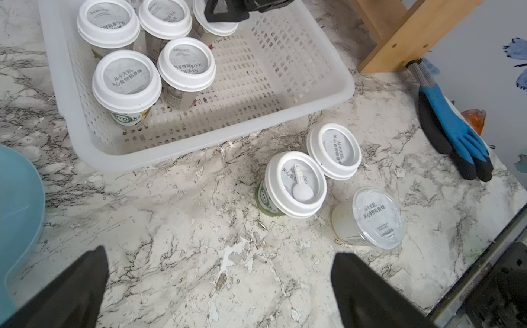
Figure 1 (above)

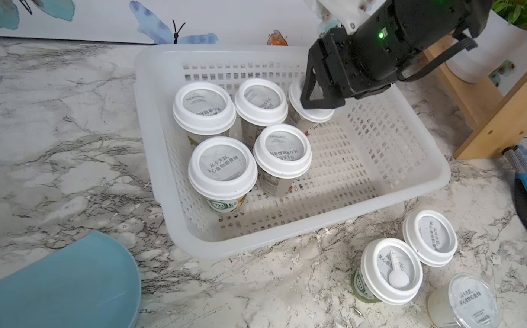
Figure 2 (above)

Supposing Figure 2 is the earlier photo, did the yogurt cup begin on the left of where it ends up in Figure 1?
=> no
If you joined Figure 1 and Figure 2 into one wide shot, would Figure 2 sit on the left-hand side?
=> yes
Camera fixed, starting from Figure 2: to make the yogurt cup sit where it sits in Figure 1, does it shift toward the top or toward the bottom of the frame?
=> toward the top
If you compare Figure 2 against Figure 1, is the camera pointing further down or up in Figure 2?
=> up
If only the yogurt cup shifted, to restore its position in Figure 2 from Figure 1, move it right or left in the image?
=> right
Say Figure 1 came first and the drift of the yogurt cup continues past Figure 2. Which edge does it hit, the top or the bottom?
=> the bottom
